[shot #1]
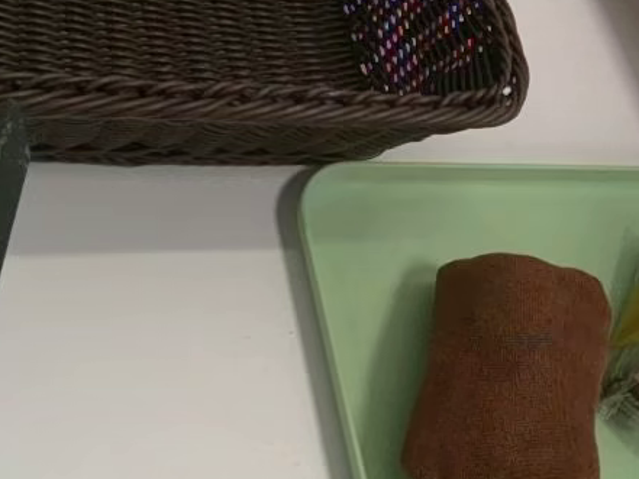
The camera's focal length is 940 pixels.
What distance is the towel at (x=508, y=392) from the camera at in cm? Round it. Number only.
39

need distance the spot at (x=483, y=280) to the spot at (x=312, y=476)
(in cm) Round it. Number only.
12

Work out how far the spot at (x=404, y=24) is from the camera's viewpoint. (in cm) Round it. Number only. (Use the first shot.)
50

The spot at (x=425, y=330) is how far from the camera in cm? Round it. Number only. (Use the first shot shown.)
46

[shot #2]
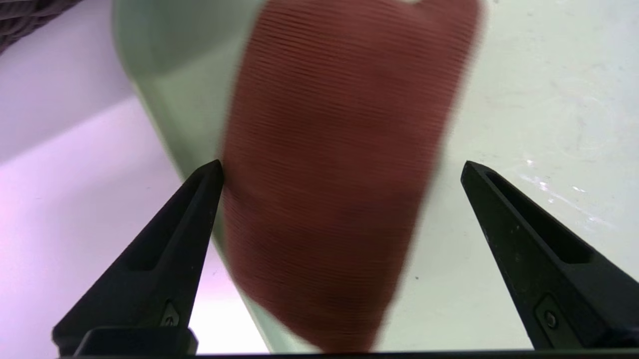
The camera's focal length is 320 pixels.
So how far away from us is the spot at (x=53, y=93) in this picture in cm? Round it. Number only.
17

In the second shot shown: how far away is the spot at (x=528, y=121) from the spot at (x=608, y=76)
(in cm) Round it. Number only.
3

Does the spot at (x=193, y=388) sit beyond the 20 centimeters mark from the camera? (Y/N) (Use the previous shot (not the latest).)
Y

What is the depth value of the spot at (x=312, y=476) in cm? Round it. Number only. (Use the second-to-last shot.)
41

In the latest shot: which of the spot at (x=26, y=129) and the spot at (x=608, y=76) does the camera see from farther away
spot at (x=26, y=129)

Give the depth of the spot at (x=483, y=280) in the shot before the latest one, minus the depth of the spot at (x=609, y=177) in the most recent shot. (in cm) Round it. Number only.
30

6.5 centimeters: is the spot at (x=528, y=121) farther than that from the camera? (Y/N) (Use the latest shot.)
Y

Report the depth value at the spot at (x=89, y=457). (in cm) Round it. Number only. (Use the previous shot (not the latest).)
38

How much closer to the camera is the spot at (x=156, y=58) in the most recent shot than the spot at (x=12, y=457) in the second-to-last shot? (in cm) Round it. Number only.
22

